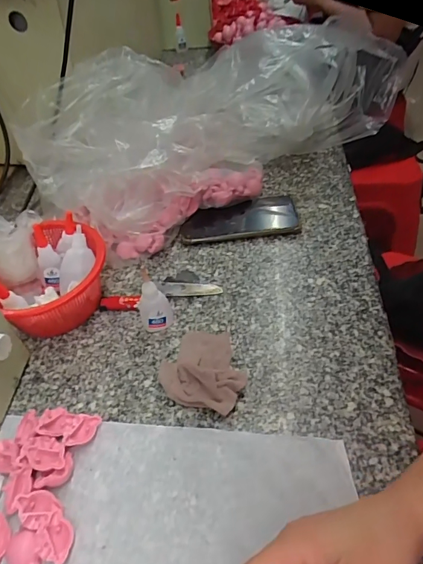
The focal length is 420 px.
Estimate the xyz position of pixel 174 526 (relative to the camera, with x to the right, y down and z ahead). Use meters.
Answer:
(-0.030, 0.197, 0.336)

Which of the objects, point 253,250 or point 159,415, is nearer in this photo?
point 159,415

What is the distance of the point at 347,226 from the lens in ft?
1.883

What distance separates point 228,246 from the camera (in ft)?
1.854

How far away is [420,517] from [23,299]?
412mm

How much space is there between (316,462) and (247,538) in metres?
0.085

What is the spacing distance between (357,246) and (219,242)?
0.597 feet

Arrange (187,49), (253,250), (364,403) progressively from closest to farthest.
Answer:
(364,403)
(253,250)
(187,49)

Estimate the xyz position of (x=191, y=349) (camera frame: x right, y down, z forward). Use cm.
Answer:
(-2.1, 7.0, 43.0)

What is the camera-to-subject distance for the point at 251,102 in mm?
617

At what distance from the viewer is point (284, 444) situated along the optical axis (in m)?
0.375

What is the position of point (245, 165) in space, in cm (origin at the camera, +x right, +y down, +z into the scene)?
(5.3, -18.1, 64.9)

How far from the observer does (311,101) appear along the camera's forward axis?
24.62 inches

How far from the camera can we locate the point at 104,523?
341mm

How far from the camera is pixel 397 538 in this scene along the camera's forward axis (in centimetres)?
24.5

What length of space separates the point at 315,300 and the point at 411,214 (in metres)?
0.846

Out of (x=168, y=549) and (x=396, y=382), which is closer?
(x=168, y=549)

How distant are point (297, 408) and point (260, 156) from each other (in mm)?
407

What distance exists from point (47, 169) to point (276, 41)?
0.391m

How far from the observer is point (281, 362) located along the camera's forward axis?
436 millimetres

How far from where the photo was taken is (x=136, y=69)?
56.8cm

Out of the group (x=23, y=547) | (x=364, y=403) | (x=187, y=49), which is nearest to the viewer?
(x=23, y=547)

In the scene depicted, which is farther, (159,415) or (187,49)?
(187,49)
